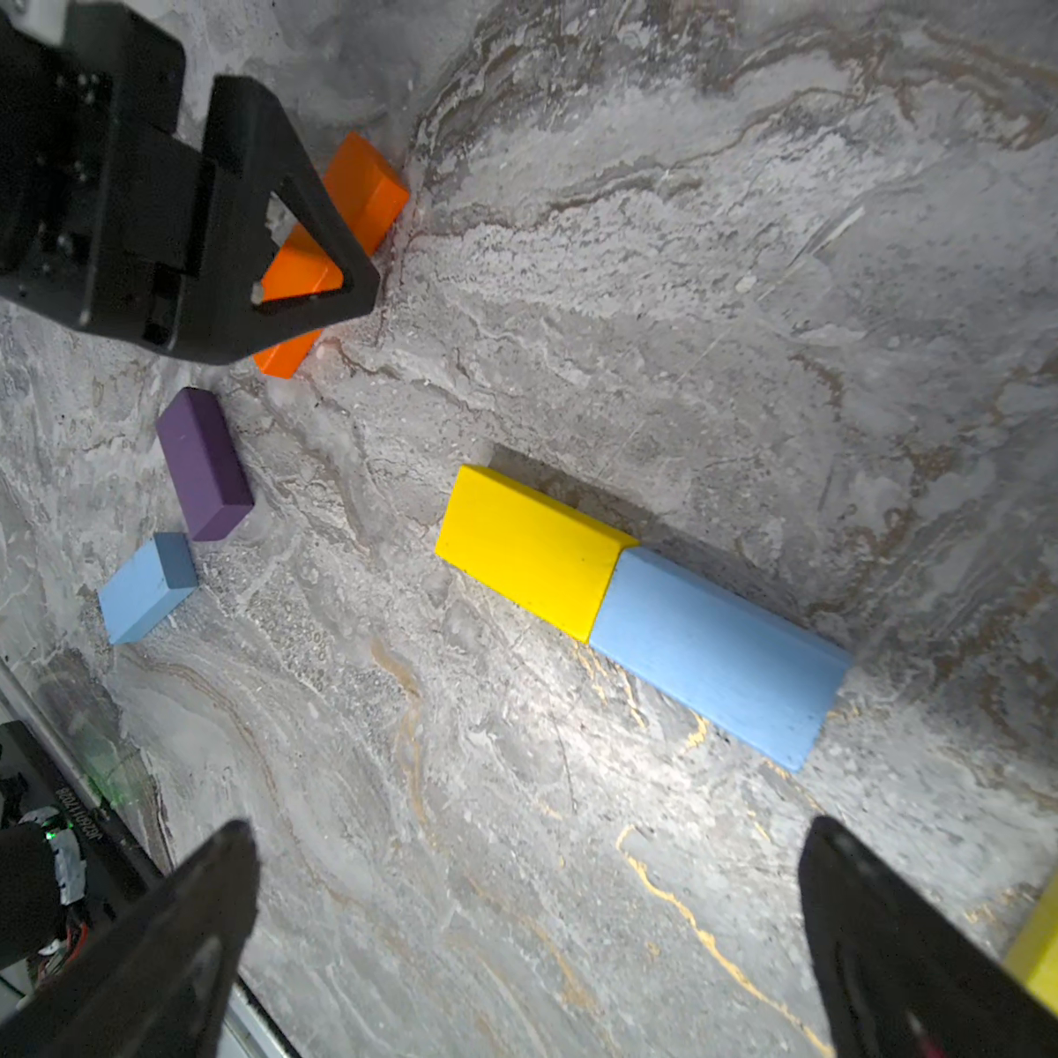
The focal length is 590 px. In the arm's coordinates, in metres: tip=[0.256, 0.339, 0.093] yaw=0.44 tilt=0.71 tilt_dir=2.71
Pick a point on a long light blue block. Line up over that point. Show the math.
Long light blue block: at (152, 582)
Where the gripper would land: (682, 724)
Error right in the picture ≈ -0.249 m
Error up in the picture ≈ 0.031 m
Picture right, in the arm's axes = (cos(yaw), sin(yaw)) = (cos(0.44), sin(0.44)) = (0.905, 0.426)
Picture up, in the arm's axes = (-sin(yaw), cos(yaw)) = (-0.426, 0.905)
Move = error right × picture right + error up × picture up = -0.249 × (0.905, 0.426) + 0.031 × (-0.426, 0.905) = (-0.239, -0.078) m
Target = tip + move = (0.256, 0.339) + (-0.239, -0.078) = (0.017, 0.261) m
Length of the move = √((-0.239)² + (-0.078)²) = 0.251 m
Lined up already (within 0.02 m)? 0.251 ≥ 0.02, so no
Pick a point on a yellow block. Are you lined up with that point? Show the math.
Yellow block: at (540, 553)
Where the gripper would land: (682, 724)
Error right in the picture ≈ -0.037 m
Error up in the picture ≈ 0.045 m
Picture right, in the arm's axes = (cos(yaw), sin(yaw)) = (cos(0.44), sin(0.44)) = (0.905, 0.426)
Picture up, in the arm's axes = (-sin(yaw), cos(yaw)) = (-0.426, 0.905)
Move = error right × picture right + error up × picture up = -0.037 × (0.905, 0.426) + 0.045 × (-0.426, 0.905) = (-0.053, 0.025) m
Target = tip + move = (0.256, 0.339) + (-0.053, 0.025) = (0.203, 0.364) m
Length of the move = √((-0.053)² + 0.025²) = 0.059 m
Lined up (within 0.02 m)? 0.059 ≥ 0.02, so no
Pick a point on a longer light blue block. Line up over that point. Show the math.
Longer light blue block: at (757, 674)
Where the gripper would land: (682, 724)
Error right in the picture ≈ 0.024 m
Error up in the picture ≈ 0.018 m
Picture right, in the arm's axes = (cos(yaw), sin(yaw)) = (cos(0.44), sin(0.44)) = (0.905, 0.426)
Picture up, in the arm's axes = (-sin(yaw), cos(yaw)) = (-0.426, 0.905)
Move = error right × picture right + error up × picture up = 0.024 × (0.905, 0.426) + 0.018 × (-0.426, 0.905) = (0.014, 0.027) m
Target = tip + move = (0.256, 0.339) + (0.014, 0.027) = (0.270, 0.366) m
Length of the move = √(0.014² + 0.027²) = 0.030 m
Lined up already (within 0.02 m)? 0.030 ≥ 0.02, so no
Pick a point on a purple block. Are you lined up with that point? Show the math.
Purple block: at (204, 468)
Where the gripper would land: (682, 724)
Error right in the picture ≈ -0.207 m
Error up in the picture ≈ 0.080 m
Picture right, in the arm's axes = (cos(yaw), sin(yaw)) = (cos(0.44), sin(0.44)) = (0.905, 0.426)
Picture up, in the arm's axes = (-sin(yaw), cos(yaw)) = (-0.426, 0.905)
Move = error right × picture right + error up × picture up = -0.207 × (0.905, 0.426) + 0.080 × (-0.426, 0.905) = (-0.221, -0.016) m
Target = tip + move = (0.256, 0.339) + (-0.221, -0.016) = (0.035, 0.323) m
Length of the move = √((-0.221)² + (-0.016)²) = 0.222 m
Lined up (within 0.02 m)? 0.222 ≥ 0.02, so no
